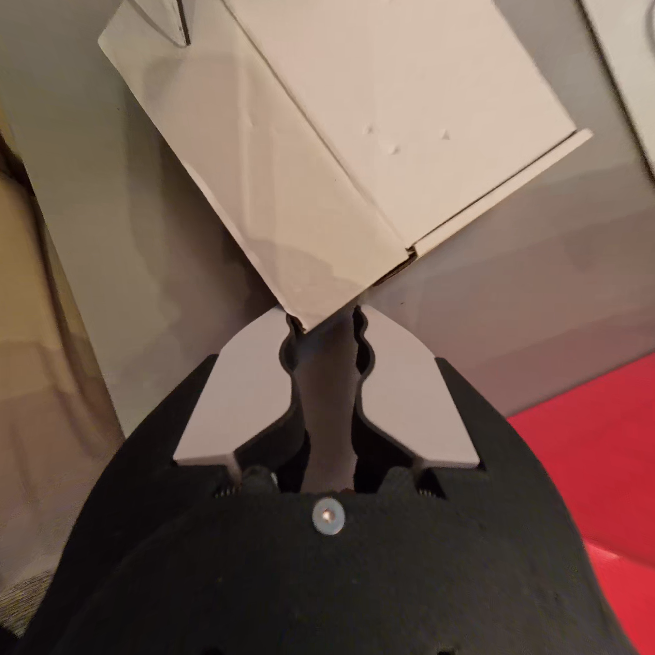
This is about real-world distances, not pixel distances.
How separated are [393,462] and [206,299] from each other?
0.118 meters

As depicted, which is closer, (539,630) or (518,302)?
(539,630)

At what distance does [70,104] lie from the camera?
5.44 inches

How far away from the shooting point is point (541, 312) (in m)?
0.172

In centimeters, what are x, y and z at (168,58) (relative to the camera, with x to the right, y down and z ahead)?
(-6.2, -10.5, 10.7)

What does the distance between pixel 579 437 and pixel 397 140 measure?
0.480 ft

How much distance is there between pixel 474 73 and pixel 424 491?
0.155 m

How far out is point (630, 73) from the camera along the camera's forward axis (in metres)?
0.194

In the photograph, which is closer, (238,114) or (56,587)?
(56,587)

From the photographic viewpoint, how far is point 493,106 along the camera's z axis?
11.3cm

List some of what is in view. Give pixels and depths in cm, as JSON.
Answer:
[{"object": "side wall", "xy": [269, 198], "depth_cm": 10.8}, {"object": "red bin", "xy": [584, 461], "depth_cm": 10.2}]

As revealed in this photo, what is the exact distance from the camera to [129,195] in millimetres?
140

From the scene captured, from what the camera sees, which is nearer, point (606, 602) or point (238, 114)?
point (606, 602)

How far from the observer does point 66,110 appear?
138 mm

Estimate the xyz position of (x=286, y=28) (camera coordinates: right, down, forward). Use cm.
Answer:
(-1.5, -11.2, 10.2)

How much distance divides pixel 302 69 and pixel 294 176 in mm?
39

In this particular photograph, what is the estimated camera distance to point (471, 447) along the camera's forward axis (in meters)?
0.065

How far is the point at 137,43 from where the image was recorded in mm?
109
